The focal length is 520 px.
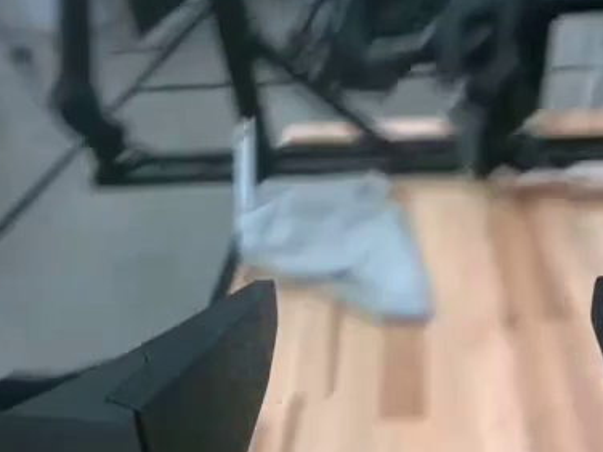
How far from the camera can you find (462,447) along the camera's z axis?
448 millimetres

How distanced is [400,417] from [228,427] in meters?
0.437

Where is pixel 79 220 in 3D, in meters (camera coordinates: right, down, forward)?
(-0.920, -0.027, 2.377)

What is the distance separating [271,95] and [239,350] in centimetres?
68.3

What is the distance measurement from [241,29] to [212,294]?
336 millimetres

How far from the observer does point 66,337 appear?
5.963 ft

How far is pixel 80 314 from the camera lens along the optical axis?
6.211 ft

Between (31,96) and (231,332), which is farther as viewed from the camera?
(31,96)

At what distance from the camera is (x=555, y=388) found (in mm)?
472

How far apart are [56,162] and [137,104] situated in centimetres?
59.5

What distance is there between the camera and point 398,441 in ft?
1.530

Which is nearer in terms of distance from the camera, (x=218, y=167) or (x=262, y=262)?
(x=262, y=262)

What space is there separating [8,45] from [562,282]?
4.259 metres

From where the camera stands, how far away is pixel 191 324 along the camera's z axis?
8.8 centimetres

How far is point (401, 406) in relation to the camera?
1.614 feet

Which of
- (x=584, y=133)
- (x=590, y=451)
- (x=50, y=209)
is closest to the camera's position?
(x=590, y=451)

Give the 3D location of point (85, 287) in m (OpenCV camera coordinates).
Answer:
(-0.754, 0.218, 2.010)

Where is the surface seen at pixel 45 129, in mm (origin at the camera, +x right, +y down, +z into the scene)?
(-1399, -544, 3140)

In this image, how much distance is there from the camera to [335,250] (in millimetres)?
656

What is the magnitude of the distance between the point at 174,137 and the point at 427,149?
2.210 metres

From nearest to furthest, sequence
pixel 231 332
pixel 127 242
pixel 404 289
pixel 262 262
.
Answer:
pixel 231 332 < pixel 404 289 < pixel 262 262 < pixel 127 242

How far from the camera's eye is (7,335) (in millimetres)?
1879

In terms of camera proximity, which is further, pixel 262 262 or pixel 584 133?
pixel 584 133
